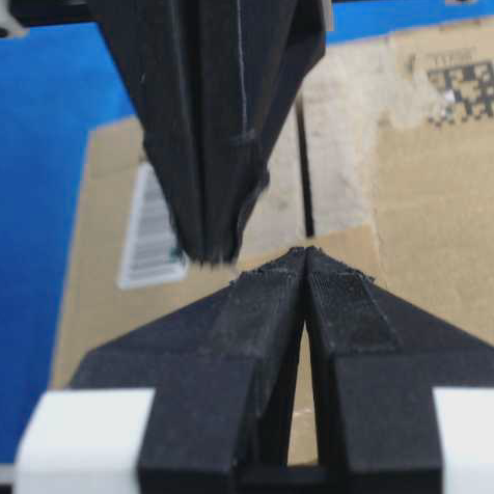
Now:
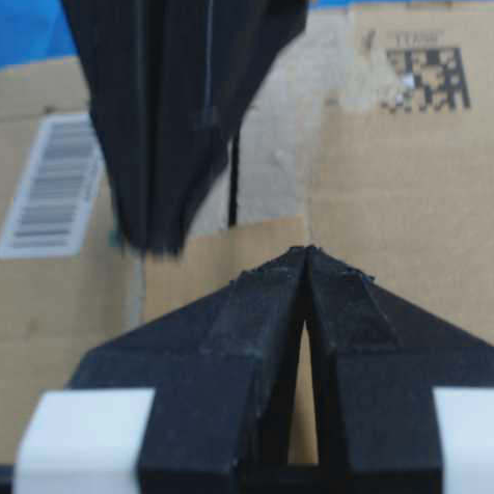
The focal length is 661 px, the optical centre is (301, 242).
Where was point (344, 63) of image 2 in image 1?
[390, 88]
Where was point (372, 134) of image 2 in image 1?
[422, 148]
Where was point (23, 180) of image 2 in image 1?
[130, 221]
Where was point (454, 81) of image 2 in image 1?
[489, 92]
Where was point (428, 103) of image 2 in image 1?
[468, 114]
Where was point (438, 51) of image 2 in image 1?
[473, 66]
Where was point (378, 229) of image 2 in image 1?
[437, 231]
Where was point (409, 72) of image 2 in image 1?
[449, 88]
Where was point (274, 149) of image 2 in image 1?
[339, 172]
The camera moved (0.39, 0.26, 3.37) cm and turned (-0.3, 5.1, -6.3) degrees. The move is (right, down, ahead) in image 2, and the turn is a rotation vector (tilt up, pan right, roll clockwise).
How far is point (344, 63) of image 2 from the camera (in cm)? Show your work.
Same point in image 1: (390, 88)
Lens distortion: small
Without the rotation = (390, 88) rotated by (0.3, -5.1, 6.3) degrees = (347, 93)
Shift in y = 93 − 63 = 30 px
Pixels from centre = 93 − 242 = -149 px
Depth = (focal length × move down − pixels from centre × move ahead) / shift = (661 × 0.26 − (-149) × 3.37) / 30 = (171.86 − (-502.13)) / 30 = 673.99 / 30 = 22.5 cm
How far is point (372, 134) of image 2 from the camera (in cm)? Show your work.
Same point in image 1: (422, 148)
Lens distortion: small
Without the rotation = (422, 148) rotated by (0.3, -5.1, 6.3) degrees = (372, 156)
Shift in y = 156 − 134 = 22 px
Pixels from centre = 156 − 242 = -86 px
Depth = (focal length × move down − pixels from centre × move ahead) / shift = (661 × 0.26 − (-86) × 3.37) / 22 = (171.86 − (-289.82)) / 22 = 461.68 / 22 = 21.0 cm
